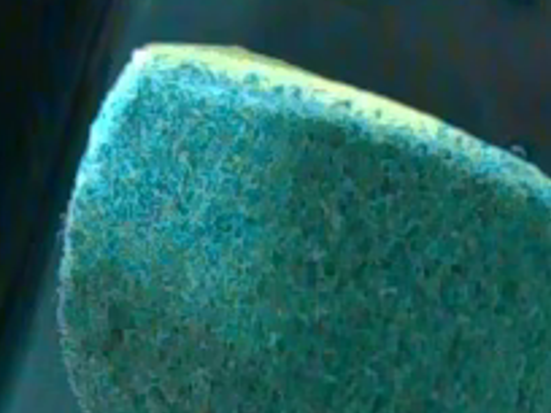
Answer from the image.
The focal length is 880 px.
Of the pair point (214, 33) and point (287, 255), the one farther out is point (214, 33).
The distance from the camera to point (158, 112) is 85 mm.
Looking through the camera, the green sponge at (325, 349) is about 79 mm away.
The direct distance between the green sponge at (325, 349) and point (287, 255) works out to 9 mm.
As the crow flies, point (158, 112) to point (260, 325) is 22 mm.
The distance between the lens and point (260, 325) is 80 mm.
